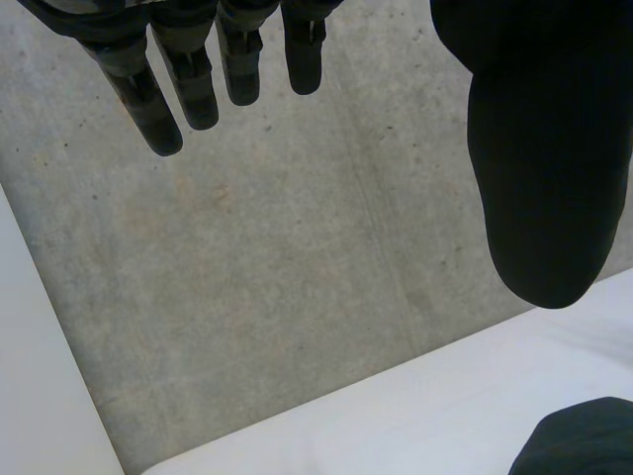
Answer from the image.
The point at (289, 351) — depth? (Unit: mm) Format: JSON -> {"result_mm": 704}
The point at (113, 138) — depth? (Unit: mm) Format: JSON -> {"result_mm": 631}
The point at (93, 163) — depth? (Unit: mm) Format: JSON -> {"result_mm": 629}
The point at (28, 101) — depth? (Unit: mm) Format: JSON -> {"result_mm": 605}
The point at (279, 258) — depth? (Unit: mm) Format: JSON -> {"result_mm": 691}
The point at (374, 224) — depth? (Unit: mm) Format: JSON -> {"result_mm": 714}
